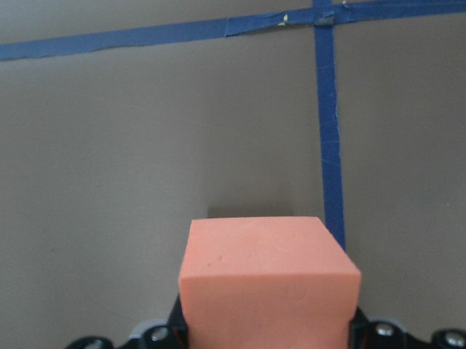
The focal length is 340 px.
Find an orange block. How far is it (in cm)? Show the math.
Position in the image: (269, 283)
Edges: (179, 282), (360, 282)
Apparent size = 360 - 179 = 181 px
Actual size ≈ 6.1 cm
Distance from the camera = focal length · actual size / apparent size = 340 · 6.1 / 181 = 11.5 cm
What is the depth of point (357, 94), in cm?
17.4
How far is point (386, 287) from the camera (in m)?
0.18
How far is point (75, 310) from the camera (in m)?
0.19
